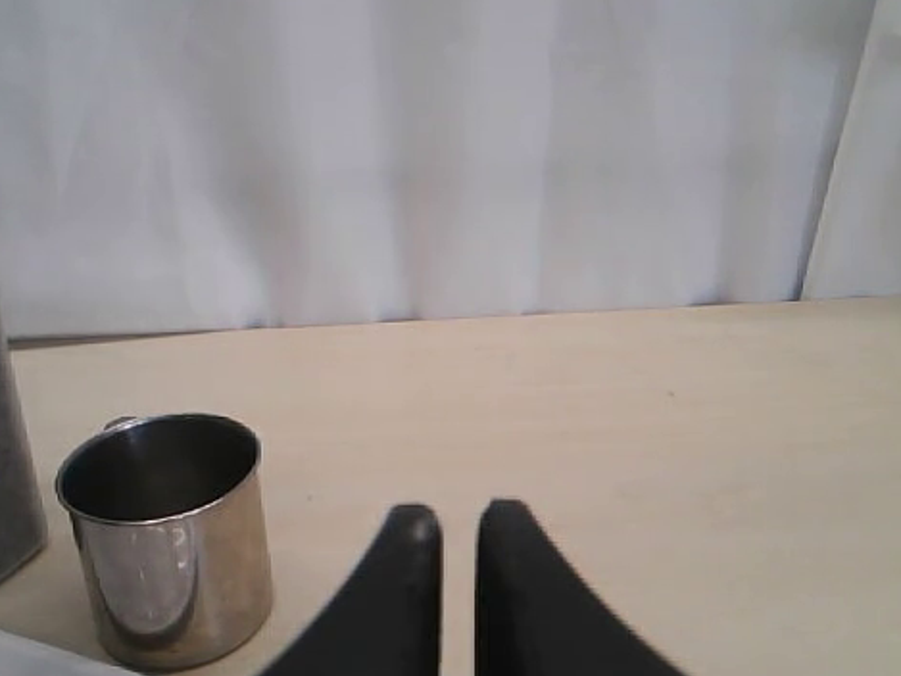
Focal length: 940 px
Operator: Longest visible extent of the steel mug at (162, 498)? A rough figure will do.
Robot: about 4 inches
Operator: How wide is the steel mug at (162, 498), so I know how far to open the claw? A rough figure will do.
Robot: about 3 inches
